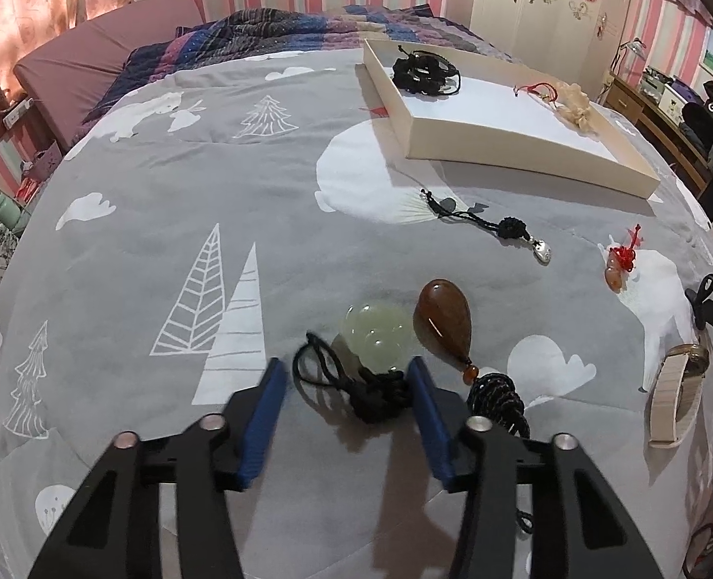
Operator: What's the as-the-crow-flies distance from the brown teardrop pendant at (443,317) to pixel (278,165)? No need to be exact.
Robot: About 14 cm apart.
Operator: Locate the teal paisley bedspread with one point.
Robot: I can't see the teal paisley bedspread here.
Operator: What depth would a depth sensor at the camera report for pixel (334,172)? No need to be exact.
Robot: 19 cm.
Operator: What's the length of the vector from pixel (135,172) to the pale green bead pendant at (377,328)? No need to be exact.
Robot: 23 cm
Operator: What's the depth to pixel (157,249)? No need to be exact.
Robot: Pixel (157,249) sits about 15 cm away.
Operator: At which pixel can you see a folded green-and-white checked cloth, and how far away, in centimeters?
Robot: This photo doesn't show any folded green-and-white checked cloth.
